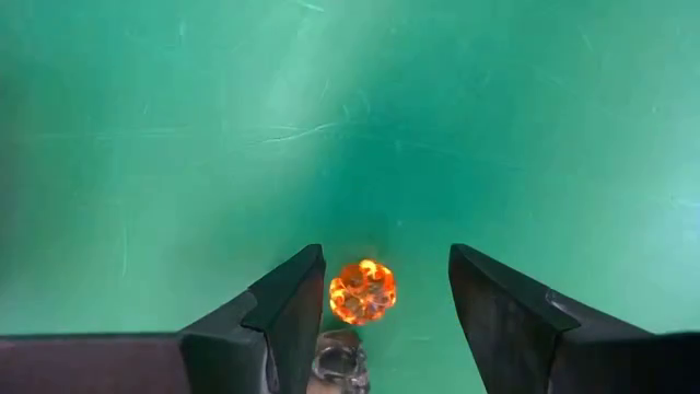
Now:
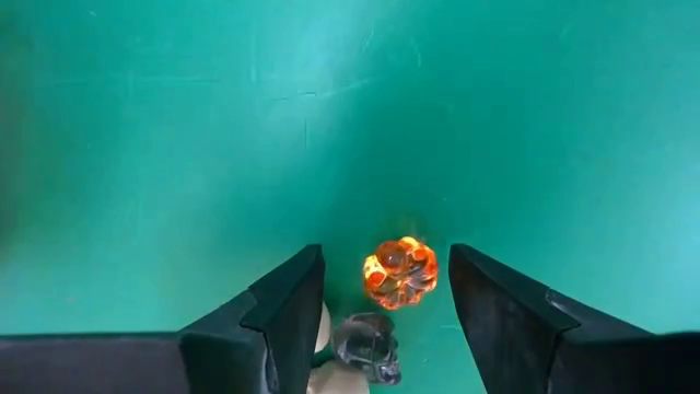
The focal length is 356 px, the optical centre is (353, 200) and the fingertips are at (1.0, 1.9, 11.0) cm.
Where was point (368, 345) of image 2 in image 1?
[338, 359]
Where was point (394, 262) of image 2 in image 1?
[356, 282]
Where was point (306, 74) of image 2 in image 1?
[269, 121]
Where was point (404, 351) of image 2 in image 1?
[372, 364]
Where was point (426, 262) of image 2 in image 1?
[383, 280]
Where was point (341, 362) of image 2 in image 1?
[315, 378]
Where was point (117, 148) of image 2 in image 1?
[102, 191]
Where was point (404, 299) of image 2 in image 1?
[367, 315]
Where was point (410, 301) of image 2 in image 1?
[373, 317]
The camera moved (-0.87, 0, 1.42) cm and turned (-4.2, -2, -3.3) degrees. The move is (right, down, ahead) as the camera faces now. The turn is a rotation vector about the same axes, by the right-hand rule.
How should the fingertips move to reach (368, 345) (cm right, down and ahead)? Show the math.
Same point in image 1: (338, 359)
Lens distortion: small
Without the rotation = (338, 359) rotated by (4.2, 2, 3.3) degrees = (343, 328)
Disparity in x = 343 - 368 = -25 px
Pixels from centre = 343 - 353 = -10 px
Depth = (focal length * move right - pixels from centre * move ahead) / disparity = (356 * (-0.87) - (-10) * 1.42) / (-25) = (-309.72 - (-14.2)) / (-25) = -295.52 / (-25) = 11.8 cm
Right of the camera = (x - centre x) * depth / focal length = (368 - 353) * 11.8 / 356 = 0.5 cm
Down from the camera = (y - centre y) * depth / focal length = (345 - 200) * 11.8 / 356 = 4.8 cm
From the fingertips = (right, down, depth) - fingertips = (0.5, 4.8, 11.8) - (1.0, 1.9, 11.0) = (-0.5, 2.9, 0.8) cm
If I closed now, would that point be between the fingertips? no
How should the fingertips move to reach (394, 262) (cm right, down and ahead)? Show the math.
Same point in image 1: (356, 282)
Lens distortion: small
Without the rotation = (356, 282) rotated by (4.2, 2, 3.3) degrees = (364, 255)
Disparity in x = 364 - 394 = -30 px
Pixels from centre = 364 - 353 = 11 px
Depth = (focal length * move right - pixels from centre * move ahead) / disparity = (356 * (-0.87) - 11 * 1.42) / (-30) = (-309.72 - 15.62) / (-30) = -325.34 / (-30) = 10.8 cm
Right of the camera = (x - centre x) * depth / focal length = (394 - 353) * 10.8 / 356 = 1.2 cm
Down from the camera = (y - centre y) * depth / focal length = (262 - 200) * 10.8 / 356 = 1.9 cm
From the fingertips = (right, down, depth) - fingertips = (1.2, 1.9, 10.8) - (1.0, 1.9, 11.0) = (0.2, 0.0, -0.2) cm
If I closed now, would that point be between the fingertips? yes
